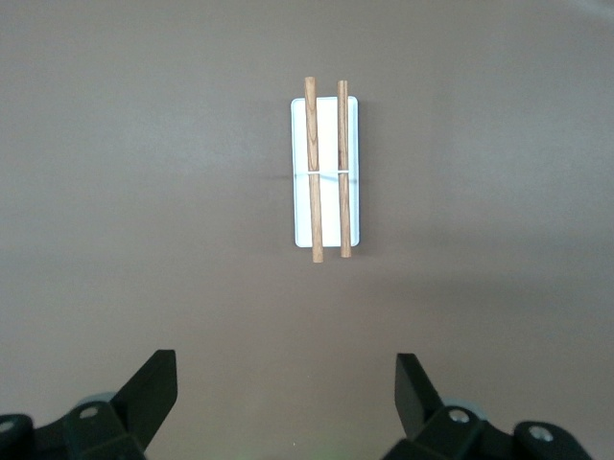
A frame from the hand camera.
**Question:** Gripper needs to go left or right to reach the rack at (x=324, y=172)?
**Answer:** right

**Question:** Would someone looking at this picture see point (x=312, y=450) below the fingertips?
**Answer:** yes

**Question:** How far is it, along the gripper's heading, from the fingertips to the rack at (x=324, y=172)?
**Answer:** 39.1 cm

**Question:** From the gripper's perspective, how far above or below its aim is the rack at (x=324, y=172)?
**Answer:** up 11.8 cm

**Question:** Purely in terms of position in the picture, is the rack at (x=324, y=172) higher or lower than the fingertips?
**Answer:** higher

